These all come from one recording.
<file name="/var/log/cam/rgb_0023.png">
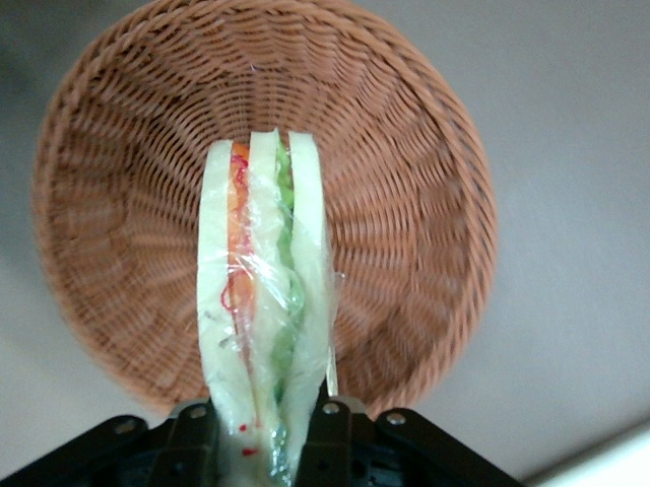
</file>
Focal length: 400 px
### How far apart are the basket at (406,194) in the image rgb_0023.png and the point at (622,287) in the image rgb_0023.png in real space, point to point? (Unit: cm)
17.0

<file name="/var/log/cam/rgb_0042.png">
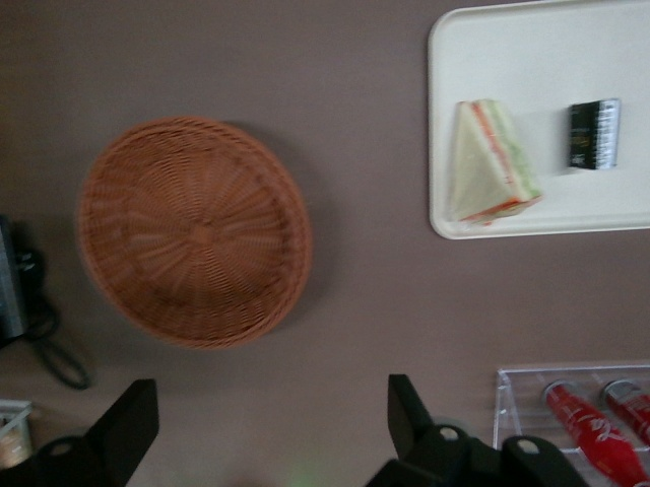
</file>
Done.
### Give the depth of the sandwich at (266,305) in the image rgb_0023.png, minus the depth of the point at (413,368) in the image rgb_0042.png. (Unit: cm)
-45.3

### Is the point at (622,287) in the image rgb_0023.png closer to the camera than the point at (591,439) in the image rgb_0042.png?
yes

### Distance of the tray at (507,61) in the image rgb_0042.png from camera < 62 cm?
yes

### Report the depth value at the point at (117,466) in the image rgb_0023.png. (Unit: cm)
9.9

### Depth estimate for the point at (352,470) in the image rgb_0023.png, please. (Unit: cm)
9.5

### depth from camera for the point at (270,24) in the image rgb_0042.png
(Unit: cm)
46.2

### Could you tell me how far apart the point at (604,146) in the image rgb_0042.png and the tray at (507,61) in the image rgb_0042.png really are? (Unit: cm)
14.4

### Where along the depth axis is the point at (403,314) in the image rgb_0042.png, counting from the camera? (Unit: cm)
55.2

